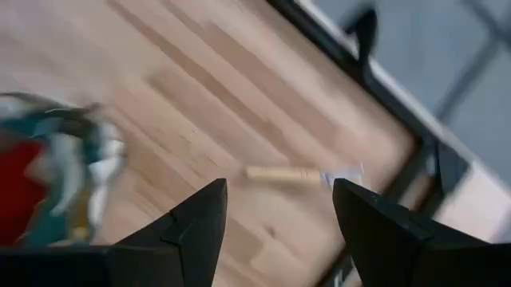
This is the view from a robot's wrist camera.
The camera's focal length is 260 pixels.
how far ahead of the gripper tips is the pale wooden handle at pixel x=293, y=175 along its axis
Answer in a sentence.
Projected onto the approach axis, the distance from the fingertips to the pale wooden handle at pixel x=293, y=175 comes to 20.5 cm.
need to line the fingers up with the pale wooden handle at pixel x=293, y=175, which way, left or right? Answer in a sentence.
Relative to the end effector, the pale wooden handle at pixel x=293, y=175 falls on the right.
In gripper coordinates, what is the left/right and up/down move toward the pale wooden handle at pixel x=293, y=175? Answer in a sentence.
The sideways and vertical offset from the gripper's axis to the pale wooden handle at pixel x=293, y=175 is 3.2 cm to the right and 10.2 cm down.
